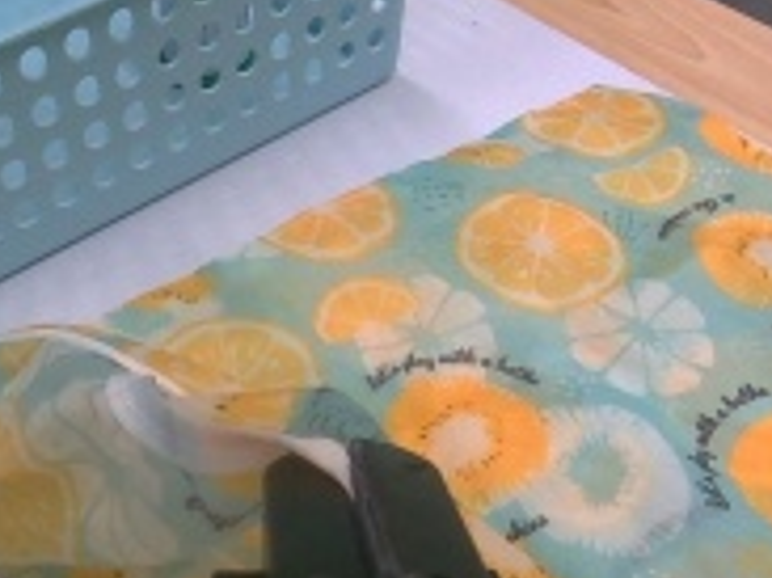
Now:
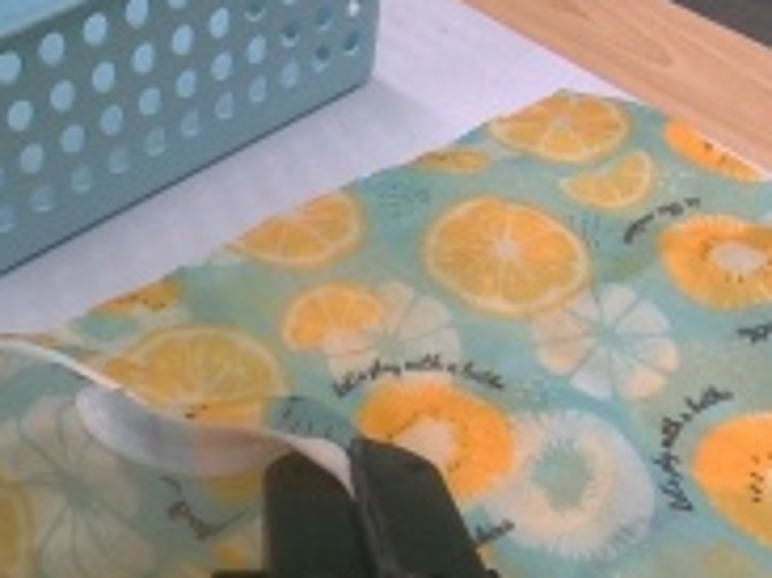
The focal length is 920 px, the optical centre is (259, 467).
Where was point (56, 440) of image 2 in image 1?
[92, 422]
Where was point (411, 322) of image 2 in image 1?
[445, 316]
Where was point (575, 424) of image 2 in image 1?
[610, 419]
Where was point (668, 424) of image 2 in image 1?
[703, 420]
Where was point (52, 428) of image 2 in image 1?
[88, 410]
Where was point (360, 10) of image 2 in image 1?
[385, 6]
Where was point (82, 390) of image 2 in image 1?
[113, 379]
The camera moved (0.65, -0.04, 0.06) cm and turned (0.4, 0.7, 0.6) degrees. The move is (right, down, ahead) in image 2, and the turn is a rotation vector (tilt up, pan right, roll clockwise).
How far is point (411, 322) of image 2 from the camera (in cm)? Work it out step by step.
Same point in image 1: (445, 316)
Lens distortion: small
Corrected for the turn = (445, 316) rotated by (-0.4, -0.7, -0.6) degrees = (432, 321)
Shift in x = 432 - 411 = 21 px
Pixels from centre = 432 - 259 = 173 px
Depth = (focal length × move right - pixels from centre × move ahead) / shift = (920 × 0.65 - 173 × 0.06) / 21 = (598 - 10.38) / 21 = 587.62 / 21 = 28.0 cm
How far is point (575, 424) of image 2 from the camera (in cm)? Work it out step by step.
Same point in image 1: (610, 419)
Lens distortion: small
Corrected for the turn = (610, 419) rotated by (-0.4, -0.7, -0.6) degrees = (597, 422)
Shift in x = 597 - 575 = 22 px
Pixels from centre = 597 - 259 = 338 px
Depth = (focal length × move right - pixels from centre × move ahead) / shift = (920 × 0.65 - 338 × 0.06) / 22 = (598 - 20.28) / 22 = 577.72 / 22 = 26.3 cm
